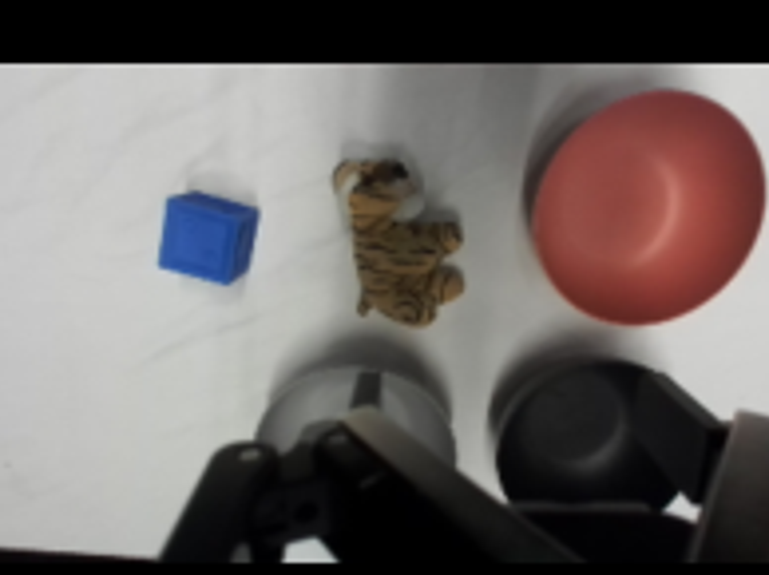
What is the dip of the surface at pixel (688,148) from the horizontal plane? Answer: About 58°.
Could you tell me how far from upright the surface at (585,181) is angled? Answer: About 81°.
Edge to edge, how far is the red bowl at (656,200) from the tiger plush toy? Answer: About 5.6 cm.
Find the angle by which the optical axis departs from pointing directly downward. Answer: About 13°.
